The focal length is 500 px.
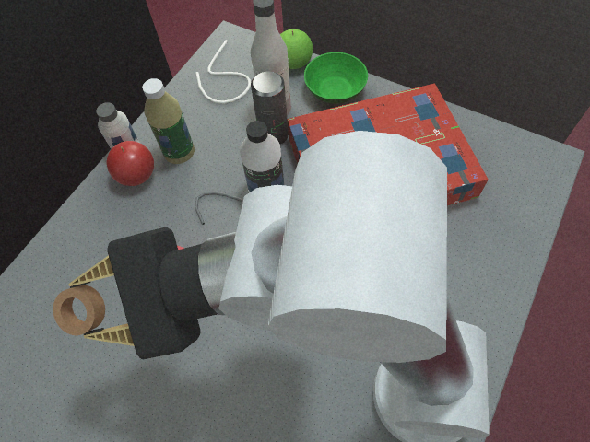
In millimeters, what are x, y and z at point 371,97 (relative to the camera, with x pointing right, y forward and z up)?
(142, 933, 231)

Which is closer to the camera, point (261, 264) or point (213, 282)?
point (261, 264)

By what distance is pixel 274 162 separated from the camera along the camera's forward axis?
745 mm

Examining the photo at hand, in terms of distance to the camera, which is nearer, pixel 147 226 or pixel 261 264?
pixel 261 264

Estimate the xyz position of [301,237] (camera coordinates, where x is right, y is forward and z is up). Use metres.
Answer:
(0.004, 0.279, -0.009)

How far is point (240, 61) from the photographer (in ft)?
3.25

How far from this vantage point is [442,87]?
48.64 inches

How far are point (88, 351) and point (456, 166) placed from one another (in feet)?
2.04

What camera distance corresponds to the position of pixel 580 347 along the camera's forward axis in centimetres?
138.1

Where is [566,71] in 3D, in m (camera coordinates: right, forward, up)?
(0.562, 1.034, 0.310)

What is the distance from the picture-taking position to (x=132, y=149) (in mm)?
811

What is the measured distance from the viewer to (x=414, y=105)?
84.8 centimetres

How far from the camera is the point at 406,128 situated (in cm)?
82.6

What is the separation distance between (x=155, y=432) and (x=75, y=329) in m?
0.22

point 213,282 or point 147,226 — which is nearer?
point 213,282

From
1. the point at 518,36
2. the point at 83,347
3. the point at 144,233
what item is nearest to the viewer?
the point at 144,233

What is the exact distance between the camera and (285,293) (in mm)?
270

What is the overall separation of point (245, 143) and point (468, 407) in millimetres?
453

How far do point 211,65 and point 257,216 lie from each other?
0.62 meters

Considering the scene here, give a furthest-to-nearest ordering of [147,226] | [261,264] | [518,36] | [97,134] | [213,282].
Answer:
[97,134] > [518,36] > [147,226] > [213,282] > [261,264]

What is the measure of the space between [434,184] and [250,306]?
214 mm

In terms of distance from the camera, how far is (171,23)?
6.803 feet

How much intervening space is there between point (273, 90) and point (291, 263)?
1.788 ft
